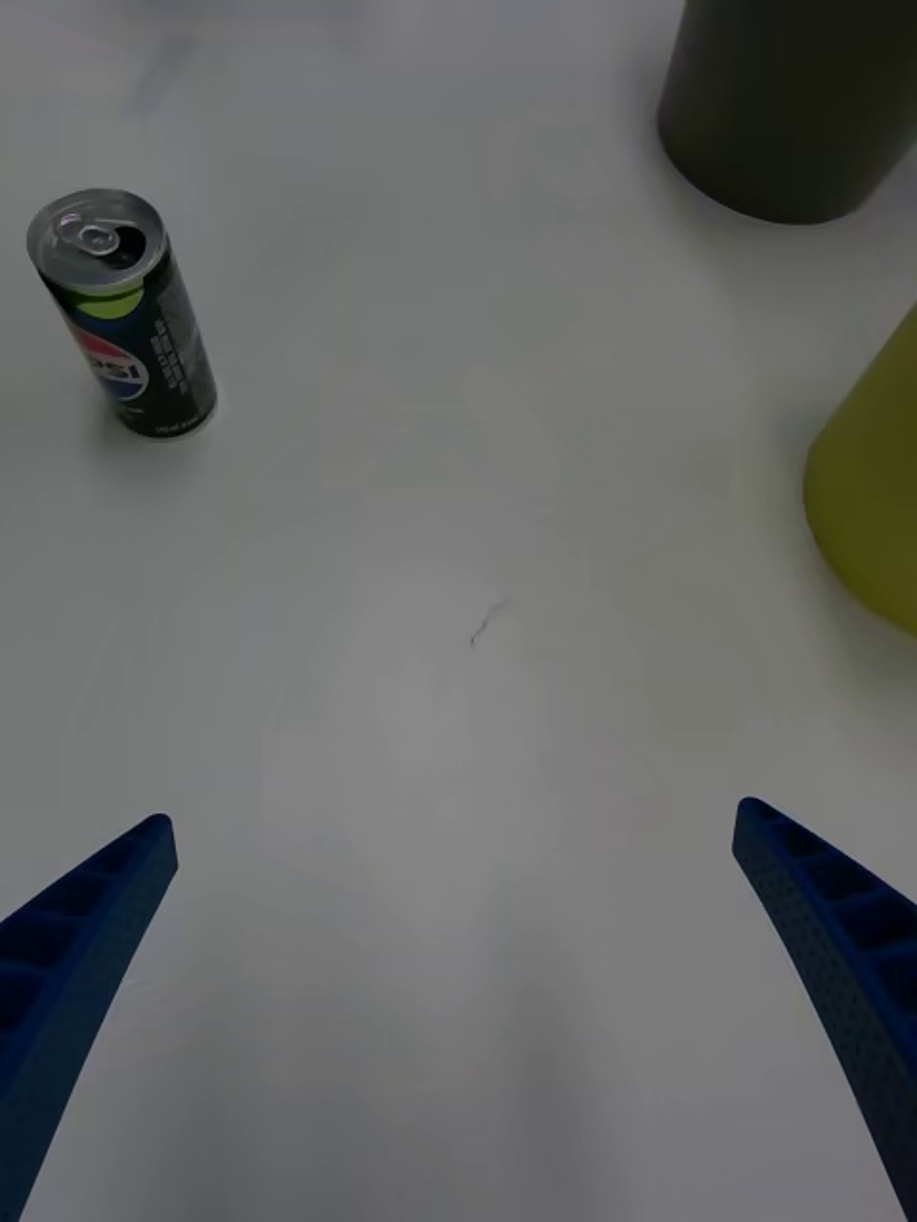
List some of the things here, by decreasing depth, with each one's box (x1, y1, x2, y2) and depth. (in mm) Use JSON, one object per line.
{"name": "dark gray cup", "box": [659, 0, 917, 223], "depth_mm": 413}
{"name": "yellow cup", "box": [804, 307, 917, 634], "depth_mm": 354}
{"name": "black pepsi can", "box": [27, 189, 216, 439], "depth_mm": 285}

